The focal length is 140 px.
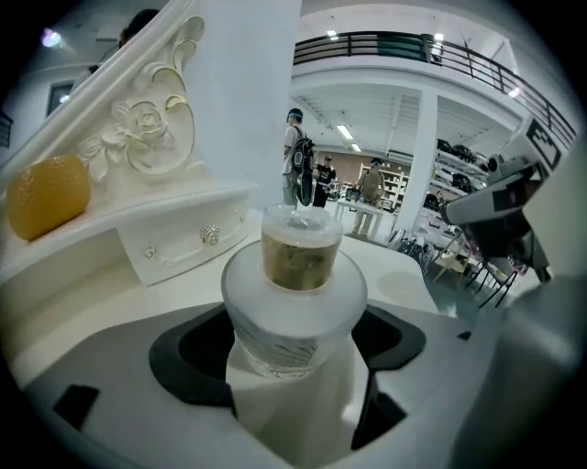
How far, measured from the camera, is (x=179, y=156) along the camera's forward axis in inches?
6.73

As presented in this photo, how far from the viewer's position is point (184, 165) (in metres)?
0.186

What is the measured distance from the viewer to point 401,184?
149.13 inches

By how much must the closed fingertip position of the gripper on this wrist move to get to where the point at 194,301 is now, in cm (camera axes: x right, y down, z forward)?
(-10.4, 1.2, -0.1)

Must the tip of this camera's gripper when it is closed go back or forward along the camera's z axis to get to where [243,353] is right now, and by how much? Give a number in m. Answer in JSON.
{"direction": "back", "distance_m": 0.021}

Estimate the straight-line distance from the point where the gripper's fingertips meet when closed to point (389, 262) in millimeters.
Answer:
183

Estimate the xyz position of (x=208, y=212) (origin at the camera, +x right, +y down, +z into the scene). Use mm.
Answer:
(-96, -26, 140)

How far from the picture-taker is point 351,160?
4.104 metres

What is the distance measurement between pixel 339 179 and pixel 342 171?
1.021ft

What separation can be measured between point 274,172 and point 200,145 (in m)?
0.270

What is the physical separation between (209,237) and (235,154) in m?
0.263

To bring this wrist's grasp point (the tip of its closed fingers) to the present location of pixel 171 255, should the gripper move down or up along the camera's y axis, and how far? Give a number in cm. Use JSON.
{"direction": "up", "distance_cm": 3.2}

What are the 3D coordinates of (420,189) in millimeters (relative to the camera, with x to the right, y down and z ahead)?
(1701, -618, 1434)

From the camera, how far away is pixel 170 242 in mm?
112

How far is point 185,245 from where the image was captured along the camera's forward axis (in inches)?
4.98

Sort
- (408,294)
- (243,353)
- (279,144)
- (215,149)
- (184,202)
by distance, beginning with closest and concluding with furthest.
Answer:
(243,353) < (184,202) < (408,294) < (215,149) < (279,144)

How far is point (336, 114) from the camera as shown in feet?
9.426

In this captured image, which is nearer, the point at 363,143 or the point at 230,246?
the point at 230,246

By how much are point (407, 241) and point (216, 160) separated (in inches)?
73.32

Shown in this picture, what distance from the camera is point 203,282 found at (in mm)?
131

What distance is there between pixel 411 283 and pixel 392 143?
538.2 centimetres

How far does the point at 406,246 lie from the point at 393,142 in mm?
4100

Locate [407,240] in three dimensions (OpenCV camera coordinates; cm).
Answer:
(134.3, 6.8, 137.3)

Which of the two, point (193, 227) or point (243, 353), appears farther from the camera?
point (193, 227)

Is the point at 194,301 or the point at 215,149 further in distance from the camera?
the point at 215,149

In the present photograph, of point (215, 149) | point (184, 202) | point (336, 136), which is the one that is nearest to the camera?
point (184, 202)

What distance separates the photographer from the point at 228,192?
163 mm
